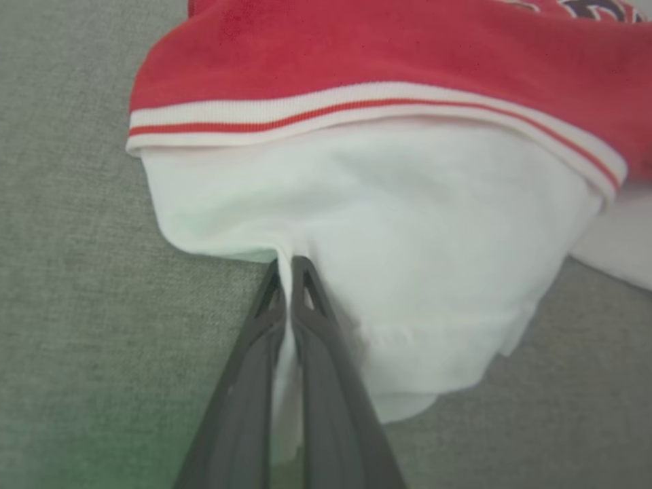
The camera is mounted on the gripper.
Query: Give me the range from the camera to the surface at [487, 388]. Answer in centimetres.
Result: 11.0
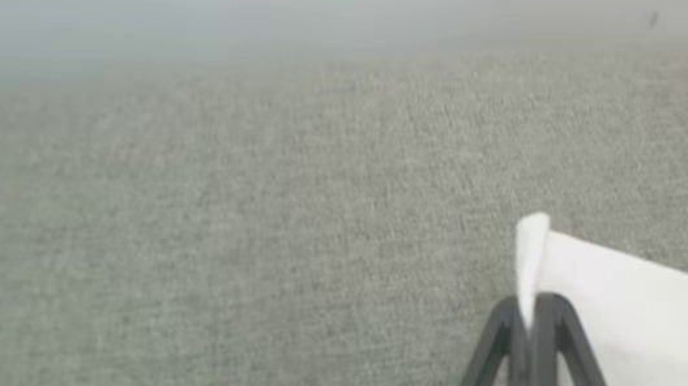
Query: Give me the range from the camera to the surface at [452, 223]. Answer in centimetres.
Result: 14.0
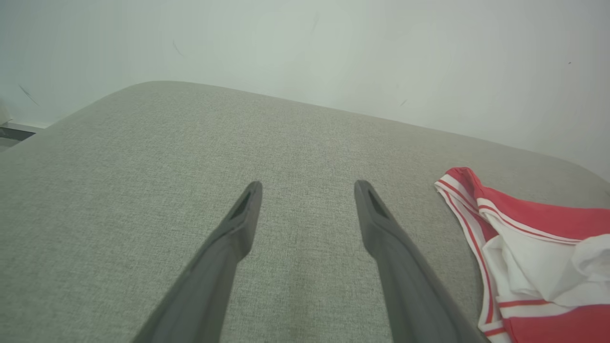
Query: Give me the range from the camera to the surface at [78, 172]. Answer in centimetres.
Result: 20.6
